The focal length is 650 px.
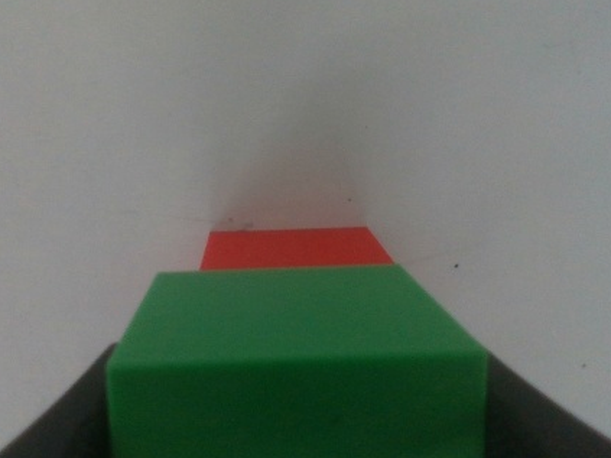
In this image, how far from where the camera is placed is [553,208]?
20.0 centimetres

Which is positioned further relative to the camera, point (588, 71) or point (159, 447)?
point (588, 71)

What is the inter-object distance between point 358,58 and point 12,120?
3.90 inches

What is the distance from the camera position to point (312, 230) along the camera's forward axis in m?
0.194

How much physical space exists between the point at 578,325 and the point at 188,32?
146mm

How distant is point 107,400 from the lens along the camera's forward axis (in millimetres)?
92

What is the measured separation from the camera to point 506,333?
0.204m

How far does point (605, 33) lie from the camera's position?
7.59 inches

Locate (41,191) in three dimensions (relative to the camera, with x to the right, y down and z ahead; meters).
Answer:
(-0.075, -0.011, 0.183)

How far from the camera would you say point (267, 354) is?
0.305 feet

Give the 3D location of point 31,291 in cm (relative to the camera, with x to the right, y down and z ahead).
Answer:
(-8.0, 1.8, 18.8)

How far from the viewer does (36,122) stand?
18.0 centimetres

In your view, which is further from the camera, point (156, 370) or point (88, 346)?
point (88, 346)

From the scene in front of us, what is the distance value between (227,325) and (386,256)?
0.291 feet

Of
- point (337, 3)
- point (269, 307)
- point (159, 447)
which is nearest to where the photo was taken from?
point (159, 447)

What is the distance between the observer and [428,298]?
5.52 inches

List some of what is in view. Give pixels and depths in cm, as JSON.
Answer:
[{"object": "green cube", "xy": [298, 369], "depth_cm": 9.1}, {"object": "red cube", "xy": [295, 247], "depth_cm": 18.8}]

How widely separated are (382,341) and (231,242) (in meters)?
0.094
